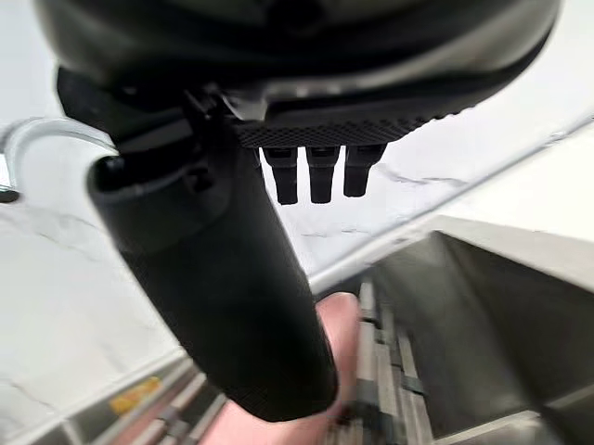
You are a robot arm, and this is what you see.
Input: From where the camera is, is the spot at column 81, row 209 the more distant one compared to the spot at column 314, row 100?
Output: yes
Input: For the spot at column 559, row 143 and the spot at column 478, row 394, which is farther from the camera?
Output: spot at column 559, row 143
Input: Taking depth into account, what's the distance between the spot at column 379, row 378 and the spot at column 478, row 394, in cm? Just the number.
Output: 18.2
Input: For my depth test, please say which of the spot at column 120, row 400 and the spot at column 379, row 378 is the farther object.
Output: spot at column 120, row 400
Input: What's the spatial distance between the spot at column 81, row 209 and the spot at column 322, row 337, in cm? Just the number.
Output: 66.9
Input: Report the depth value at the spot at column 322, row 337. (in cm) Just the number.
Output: 8.0
